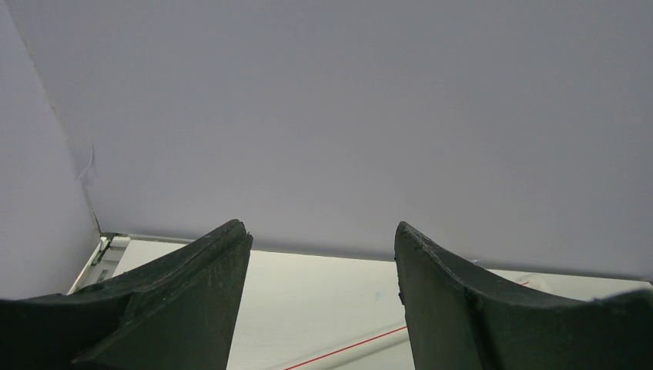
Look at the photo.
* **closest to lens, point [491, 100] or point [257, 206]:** Point [491, 100].
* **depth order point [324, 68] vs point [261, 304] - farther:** Point [261, 304].
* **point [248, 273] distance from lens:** 57.4 cm.
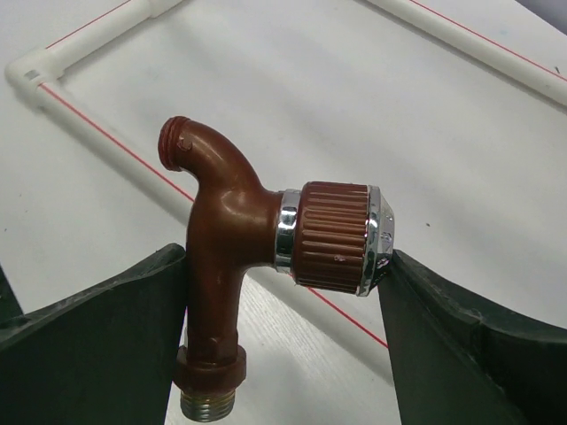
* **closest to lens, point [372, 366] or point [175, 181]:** Point [372, 366].
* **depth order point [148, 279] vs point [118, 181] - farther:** Point [118, 181].
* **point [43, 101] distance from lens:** 37.1 cm.
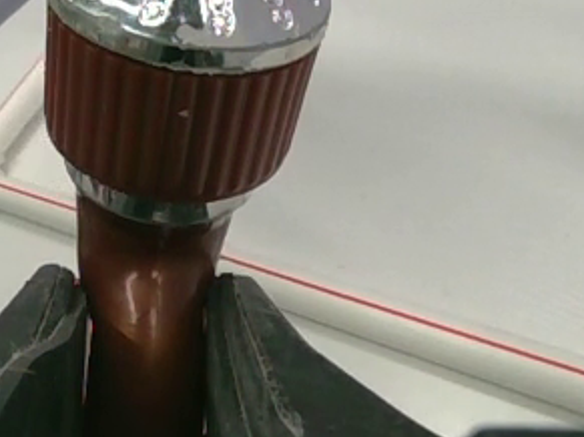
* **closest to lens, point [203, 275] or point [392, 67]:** Point [203, 275].
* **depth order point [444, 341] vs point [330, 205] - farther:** Point [330, 205].
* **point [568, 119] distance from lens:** 52.5 cm.
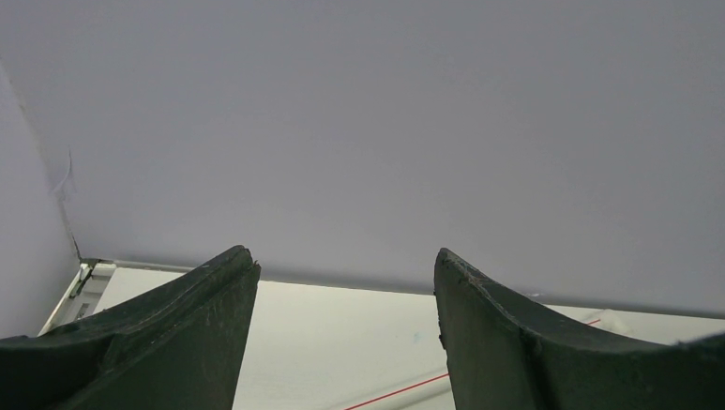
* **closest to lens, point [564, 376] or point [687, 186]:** Point [564, 376].
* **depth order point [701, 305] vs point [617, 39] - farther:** Point [701, 305].
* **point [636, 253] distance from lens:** 61.6 cm.
